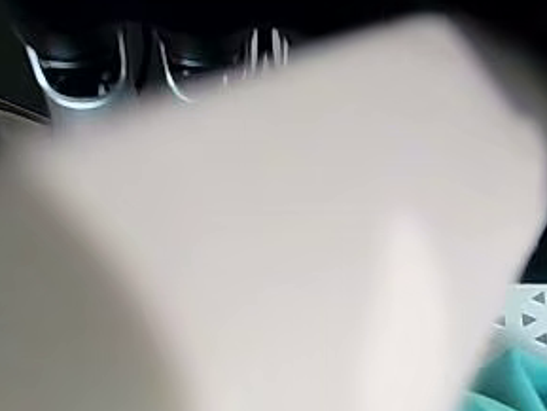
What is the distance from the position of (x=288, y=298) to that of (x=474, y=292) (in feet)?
0.067

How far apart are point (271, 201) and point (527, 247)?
0.031m

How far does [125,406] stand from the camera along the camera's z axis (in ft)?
0.202

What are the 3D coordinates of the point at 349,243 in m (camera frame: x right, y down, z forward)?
(0.006, 0.003, 0.050)

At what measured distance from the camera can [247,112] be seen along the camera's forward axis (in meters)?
0.051

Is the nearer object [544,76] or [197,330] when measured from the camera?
[197,330]

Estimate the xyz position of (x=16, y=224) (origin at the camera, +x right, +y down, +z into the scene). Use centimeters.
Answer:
(-2.0, 0.2, 4.7)

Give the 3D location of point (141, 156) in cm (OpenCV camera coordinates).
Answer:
(-1.0, -0.4, 4.6)

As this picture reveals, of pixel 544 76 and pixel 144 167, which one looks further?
pixel 544 76

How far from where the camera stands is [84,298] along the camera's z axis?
0.045 metres

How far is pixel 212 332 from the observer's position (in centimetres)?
4.5

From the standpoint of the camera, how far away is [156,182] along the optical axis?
4.6cm

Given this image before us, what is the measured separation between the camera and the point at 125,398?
6.2cm

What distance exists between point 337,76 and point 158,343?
28 mm

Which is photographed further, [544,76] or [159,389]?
[544,76]

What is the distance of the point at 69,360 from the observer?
0.207 ft

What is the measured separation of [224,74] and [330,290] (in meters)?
0.045

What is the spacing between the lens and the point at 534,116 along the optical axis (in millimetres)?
64

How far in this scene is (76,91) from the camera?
0.279 feet

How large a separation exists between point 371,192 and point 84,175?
0.93 inches
